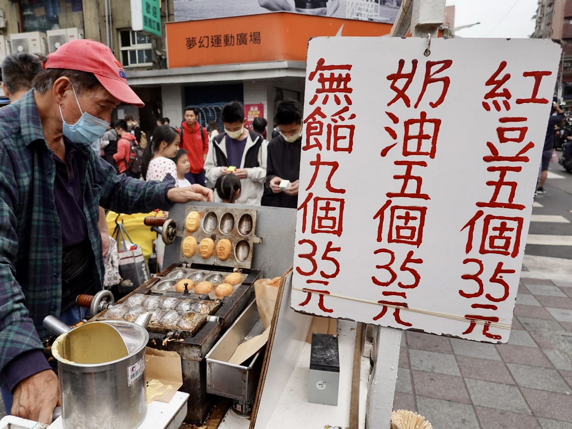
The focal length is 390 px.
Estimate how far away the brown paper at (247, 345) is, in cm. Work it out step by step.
Endpoints: (228, 362), (269, 333)
Real span ~ 19.1 cm
Span in pixels = sqrt((269 - 228)**2 + (362 - 333)**2) = 50 px
Depth = focal length * real span / span in pixels = 390 * 19.1 / 50 = 149.0 cm
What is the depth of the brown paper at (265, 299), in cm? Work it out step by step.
Endpoints: (273, 278), (265, 329)
Real span ~ 23.0 cm
Span in pixels = sqrt((273 - 265)**2 + (329 - 278)**2) = 52 px
Depth = focal length * real span / span in pixels = 390 * 23.0 / 52 = 172.5 cm
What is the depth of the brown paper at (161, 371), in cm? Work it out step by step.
Endpoints: (162, 350), (163, 402)
Real span ~ 18.4 cm
Span in pixels = sqrt((163 - 162)**2 + (402 - 350)**2) = 52 px
Depth = focal length * real span / span in pixels = 390 * 18.4 / 52 = 138.0 cm
